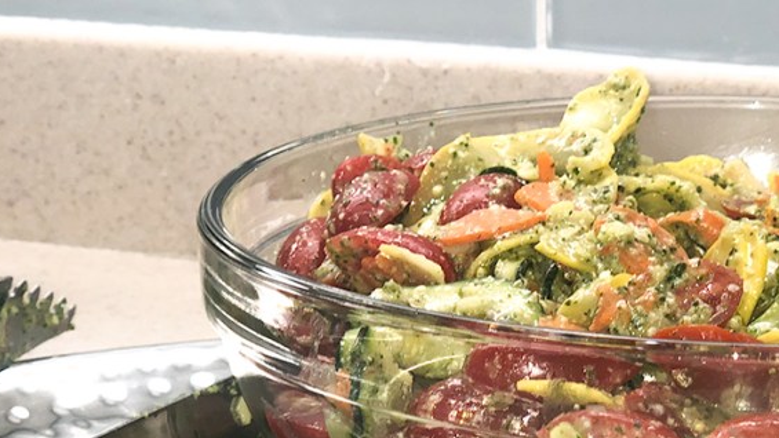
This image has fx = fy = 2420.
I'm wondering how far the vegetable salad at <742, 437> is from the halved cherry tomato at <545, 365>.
4.1 cm

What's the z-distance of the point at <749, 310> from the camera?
52.8 cm

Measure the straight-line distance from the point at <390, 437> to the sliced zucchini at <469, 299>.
4.1 cm

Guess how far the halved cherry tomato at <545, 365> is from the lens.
47.5 cm

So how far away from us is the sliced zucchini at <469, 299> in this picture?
52.2 cm

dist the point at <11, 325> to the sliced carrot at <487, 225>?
19.9 cm

